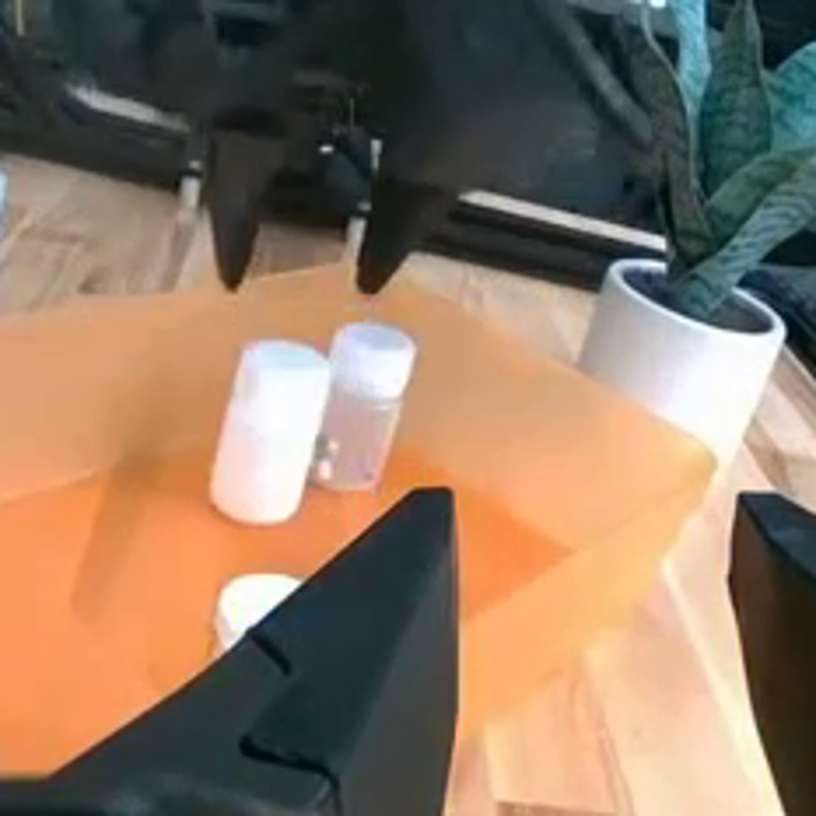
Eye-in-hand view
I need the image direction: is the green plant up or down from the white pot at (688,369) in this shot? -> Up.
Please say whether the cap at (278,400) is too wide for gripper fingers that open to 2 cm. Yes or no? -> Yes.
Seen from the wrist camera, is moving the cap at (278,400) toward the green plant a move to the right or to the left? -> Right.
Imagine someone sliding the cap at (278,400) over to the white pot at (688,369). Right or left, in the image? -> Right.
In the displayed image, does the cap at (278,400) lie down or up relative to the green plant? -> Down.
